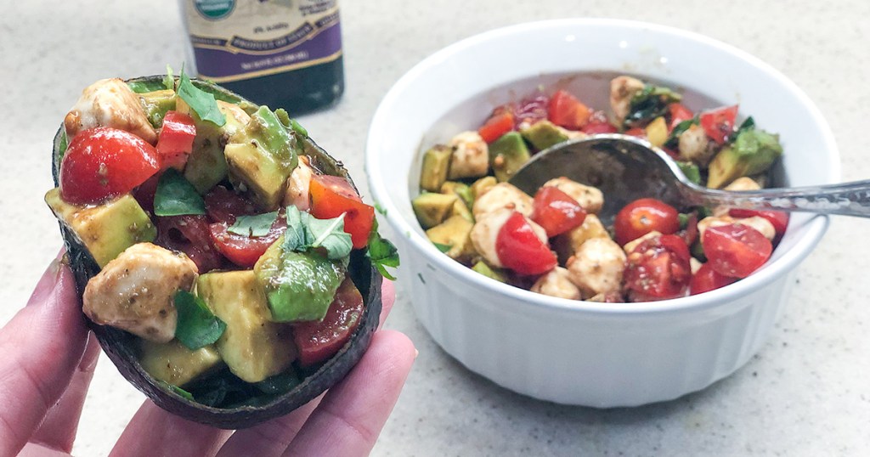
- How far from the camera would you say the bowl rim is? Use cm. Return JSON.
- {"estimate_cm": 41.1}
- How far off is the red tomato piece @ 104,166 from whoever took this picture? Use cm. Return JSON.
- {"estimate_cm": 33.3}
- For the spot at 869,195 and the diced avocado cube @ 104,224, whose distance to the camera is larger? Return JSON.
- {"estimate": "spot at 869,195"}
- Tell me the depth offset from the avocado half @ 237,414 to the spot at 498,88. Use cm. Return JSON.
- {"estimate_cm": 20.2}
